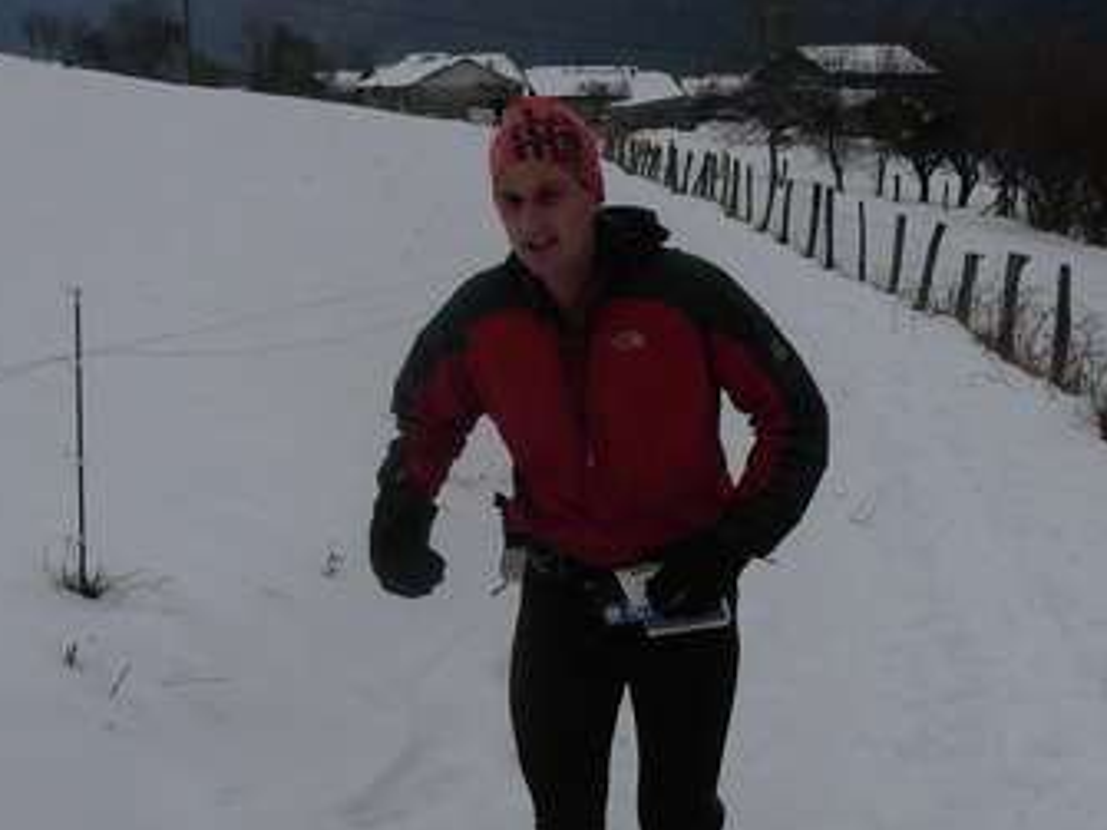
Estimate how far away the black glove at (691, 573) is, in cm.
342.0
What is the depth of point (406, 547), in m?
3.340
